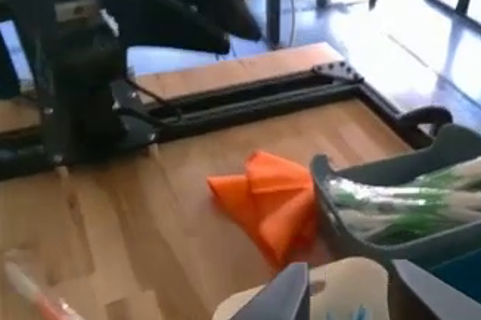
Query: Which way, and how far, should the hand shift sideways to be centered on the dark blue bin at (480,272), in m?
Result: Maybe 0.14 m to the right.
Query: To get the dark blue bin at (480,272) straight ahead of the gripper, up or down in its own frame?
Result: Move down.
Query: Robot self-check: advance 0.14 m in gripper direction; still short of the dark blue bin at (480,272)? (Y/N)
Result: Y
